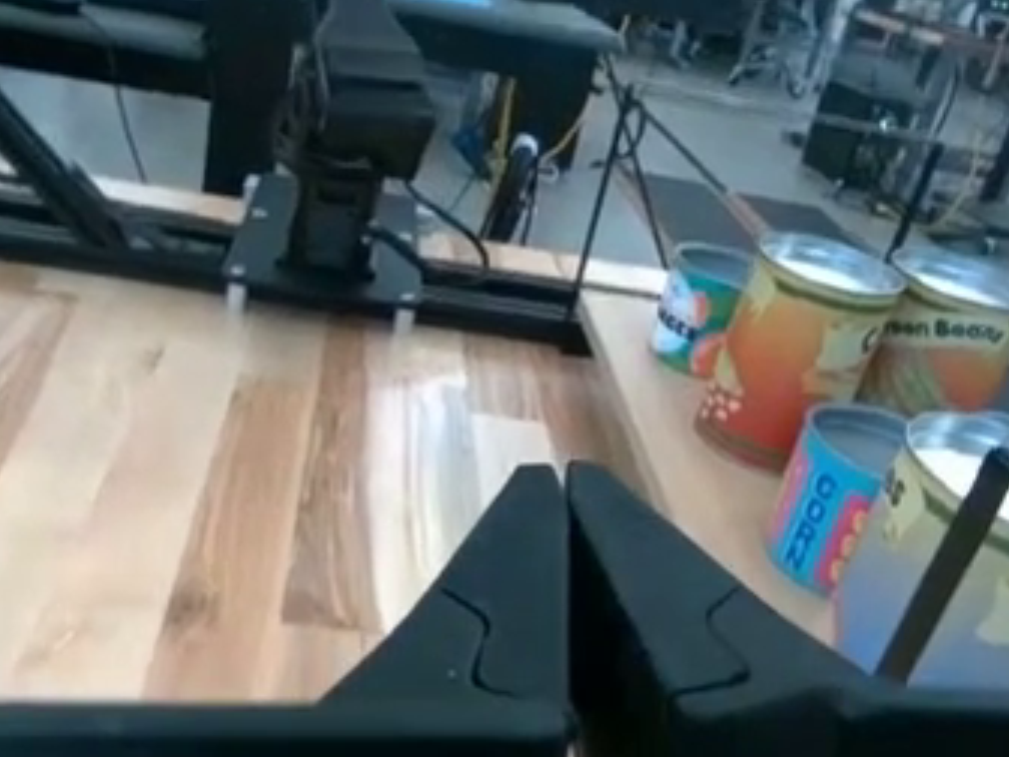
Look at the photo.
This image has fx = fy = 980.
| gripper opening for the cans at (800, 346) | 6 cm. |
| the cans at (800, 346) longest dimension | 11 cm. |
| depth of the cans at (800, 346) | 44 cm. |
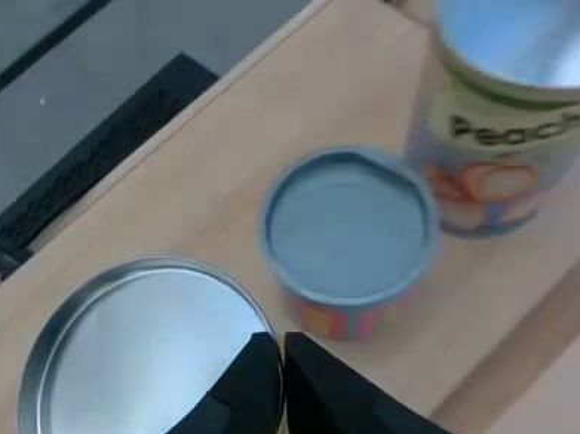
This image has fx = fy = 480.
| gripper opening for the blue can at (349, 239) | 6 cm. |
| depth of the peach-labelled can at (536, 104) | 14 cm. |
